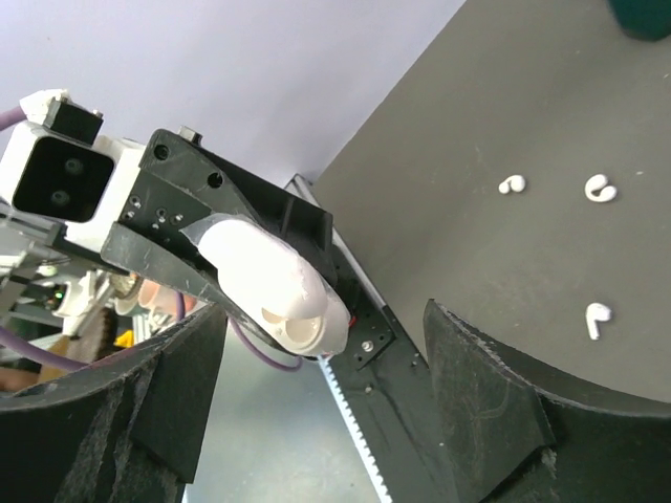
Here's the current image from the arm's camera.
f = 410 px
Check if point [473, 263] is closer to camera than point [52, 392]. Yes or no? -> no
I'm wondering how far point [582, 115] is from point [625, 335]. Answer in centimeters. -> 24.3 cm
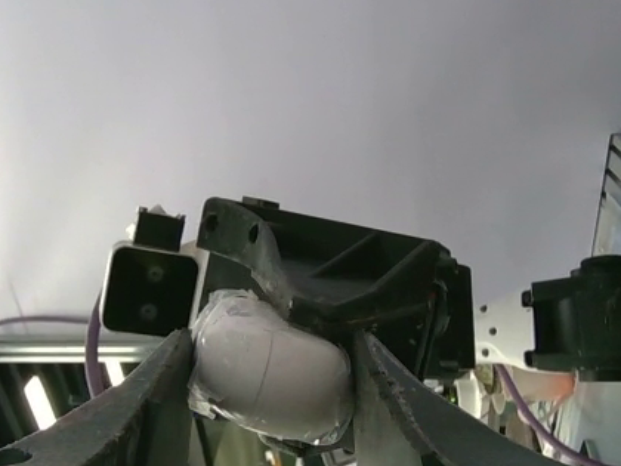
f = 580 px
Check if point [459, 37] is closer to camera than point [101, 179]. Yes or no? -> yes
I'm wondering how far point [590, 138] is from point [431, 412]. Answer in centimeters. -> 68.0 cm
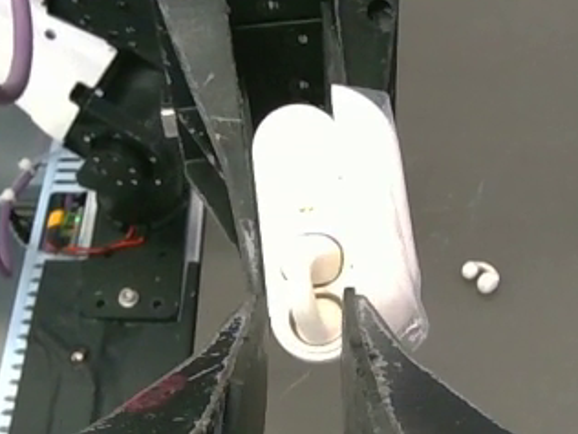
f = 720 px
Check if point [196, 185] is closer to camera than point [273, 370]. Yes or no? -> yes
I'm wondering how far point [28, 358] is from point [273, 370]. Answer in centimeters. -> 16.8 cm
